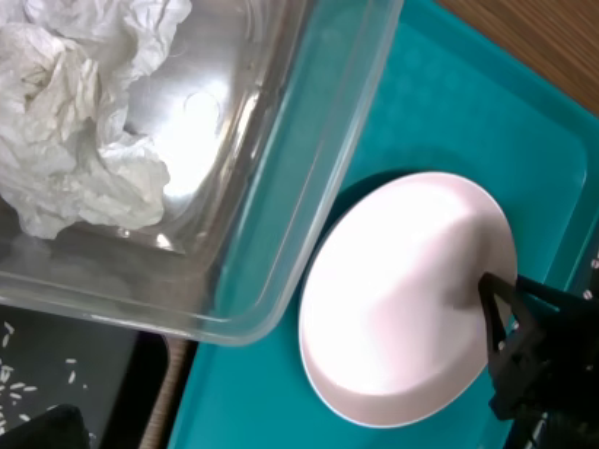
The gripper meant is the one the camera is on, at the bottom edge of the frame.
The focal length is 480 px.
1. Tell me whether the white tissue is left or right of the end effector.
left
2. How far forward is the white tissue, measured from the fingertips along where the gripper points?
12.0 centimeters
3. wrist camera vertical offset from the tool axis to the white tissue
6.3 centimeters up
